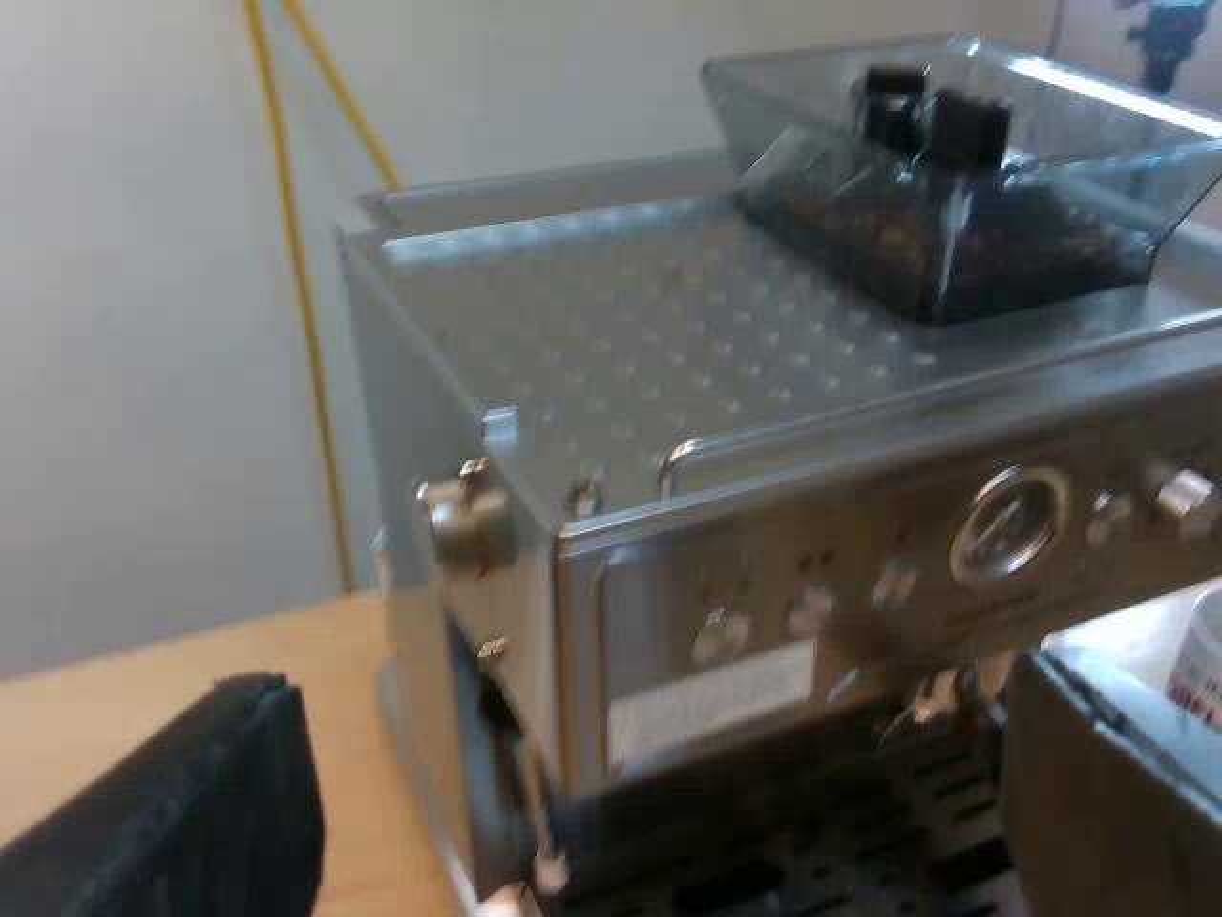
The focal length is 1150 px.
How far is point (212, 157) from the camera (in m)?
1.02
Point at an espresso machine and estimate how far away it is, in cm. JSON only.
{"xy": [764, 574], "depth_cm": 31.8}
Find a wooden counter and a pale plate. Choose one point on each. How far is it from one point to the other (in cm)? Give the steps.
Wooden counter: pixel (191, 660), depth ≈ 71.7 cm
Pale plate: pixel (711, 721), depth ≈ 33.9 cm
Offset in the image plane ≈ 29.5 cm
Depth offset = 71.7 - 33.9 = 37.8 cm
Total distance = √(offset in the image plane² + depth offset²) = √(29.5² + 37.8²) = 47.9 cm
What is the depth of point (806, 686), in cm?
35.0
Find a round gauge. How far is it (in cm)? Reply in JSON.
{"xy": [1009, 520], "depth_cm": 35.2}
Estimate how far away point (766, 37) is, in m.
1.22
